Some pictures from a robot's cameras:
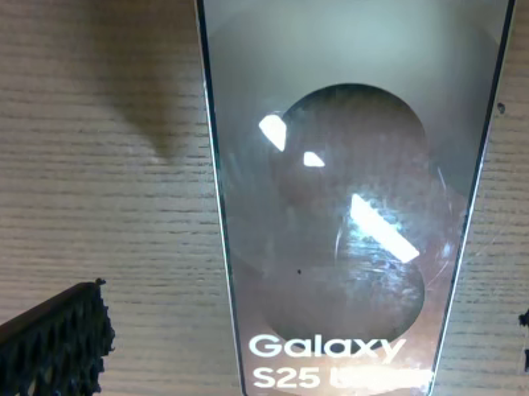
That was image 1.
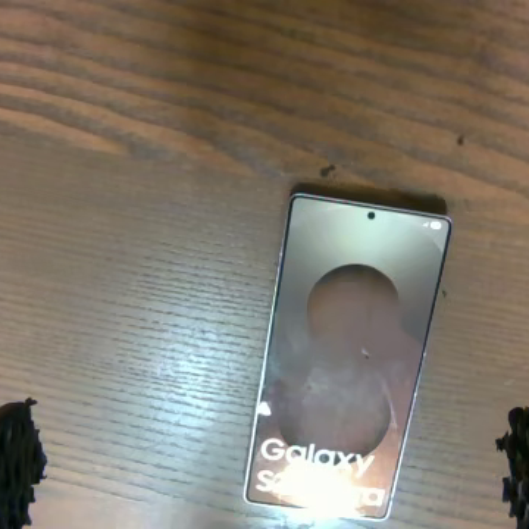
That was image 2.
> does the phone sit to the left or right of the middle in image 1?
right
